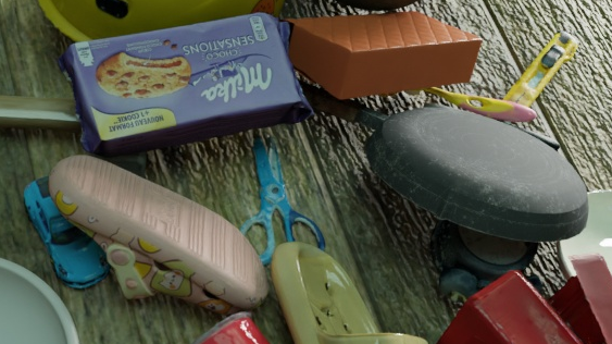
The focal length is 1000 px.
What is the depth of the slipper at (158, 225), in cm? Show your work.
Edges: (50, 194), (268, 294)
True span across the view ≈ 19.3 cm
Span in the image = √((268 − 50)² + (294 − 194)²) = 240 px
Distance from the camera = focal length × true span / span in the image = 1000 × 19.3 / 240 = 80.4 cm
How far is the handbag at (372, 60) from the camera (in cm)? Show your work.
Edges: (290, 58), (481, 46)
True span across the view ≈ 17.8 cm
Span in the image = √((481 − 290)² + (58 − 46)²) = 191 px
Distance from the camera = focal length × true span / span in the image = 1000 × 17.8 / 191 = 93.2 cm
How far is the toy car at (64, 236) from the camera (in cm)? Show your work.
Edges: (36, 179), (90, 287)
True span across the view ≈ 10.0 cm
Span in the image = √((90 − 36)² + (287 − 179)²) = 121 px
Distance from the camera = focal length × true span / span in the image = 1000 × 10.0 / 121 = 82.6 cm
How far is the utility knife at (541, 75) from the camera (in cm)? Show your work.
Edges: (570, 34), (516, 104)
True span across the view ≈ 9.1 cm
Span in the image = √((570 − 516)² + (104 − 34)²) = 88 px
Distance from the camera = focal length × true span / span in the image = 1000 × 9.1 / 88 = 103.4 cm
